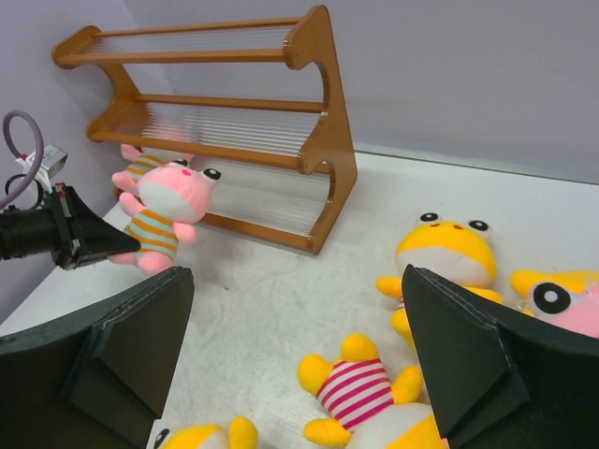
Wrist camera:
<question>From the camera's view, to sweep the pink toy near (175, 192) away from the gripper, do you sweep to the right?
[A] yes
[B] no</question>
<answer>[B] no</answer>
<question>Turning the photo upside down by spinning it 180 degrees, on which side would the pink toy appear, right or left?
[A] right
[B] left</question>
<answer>[A] right</answer>
